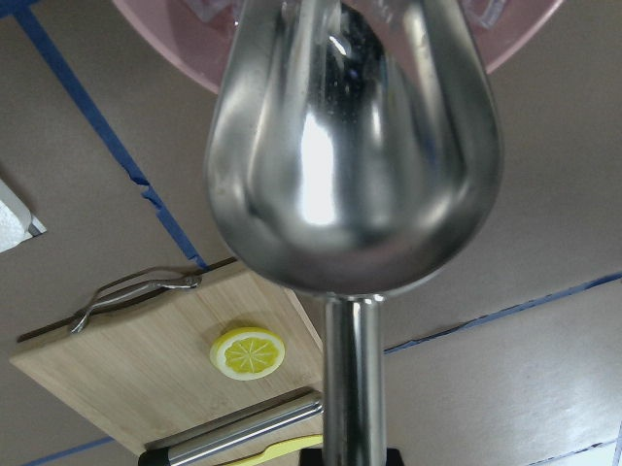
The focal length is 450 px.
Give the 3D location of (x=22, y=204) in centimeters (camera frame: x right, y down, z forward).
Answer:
(-19.8, -1.9, 30.7)

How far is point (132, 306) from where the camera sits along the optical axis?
1.208 feet

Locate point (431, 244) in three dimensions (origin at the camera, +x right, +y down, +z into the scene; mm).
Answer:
(31, 3, 115)

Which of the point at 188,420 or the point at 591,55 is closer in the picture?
the point at 591,55

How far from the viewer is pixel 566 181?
0.36 meters

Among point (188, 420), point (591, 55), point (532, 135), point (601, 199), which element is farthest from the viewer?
point (188, 420)

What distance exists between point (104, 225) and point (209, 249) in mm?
78

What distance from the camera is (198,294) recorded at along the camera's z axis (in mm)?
360

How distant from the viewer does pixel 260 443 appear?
50.9cm

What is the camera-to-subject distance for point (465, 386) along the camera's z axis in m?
0.53

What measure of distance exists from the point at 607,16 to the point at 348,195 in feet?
0.93

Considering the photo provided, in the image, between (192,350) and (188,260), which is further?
(192,350)

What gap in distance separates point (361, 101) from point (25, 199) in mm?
291

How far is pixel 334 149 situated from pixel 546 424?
675 millimetres

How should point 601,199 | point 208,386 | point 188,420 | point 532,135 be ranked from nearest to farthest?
1. point 532,135
2. point 601,199
3. point 208,386
4. point 188,420

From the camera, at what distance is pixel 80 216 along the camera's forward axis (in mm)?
321

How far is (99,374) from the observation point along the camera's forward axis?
0.40m

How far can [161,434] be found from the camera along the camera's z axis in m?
0.47

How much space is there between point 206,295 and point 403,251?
0.28 metres

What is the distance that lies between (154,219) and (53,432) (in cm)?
30.0

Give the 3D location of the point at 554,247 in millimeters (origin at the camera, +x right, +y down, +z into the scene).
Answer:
(219, 14, 406)

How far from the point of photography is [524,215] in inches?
14.87

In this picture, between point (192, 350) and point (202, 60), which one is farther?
point (192, 350)
